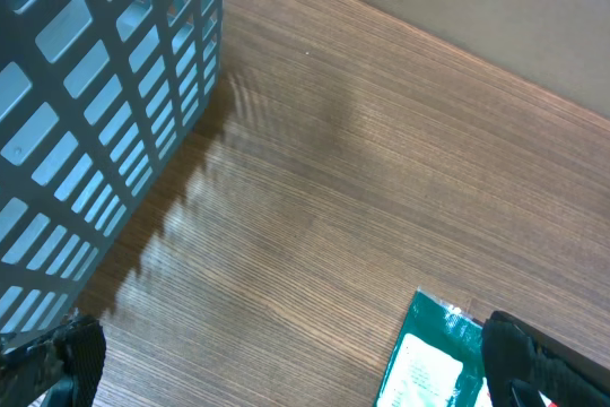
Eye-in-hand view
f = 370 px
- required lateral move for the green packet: right
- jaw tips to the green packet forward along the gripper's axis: 13.9 cm
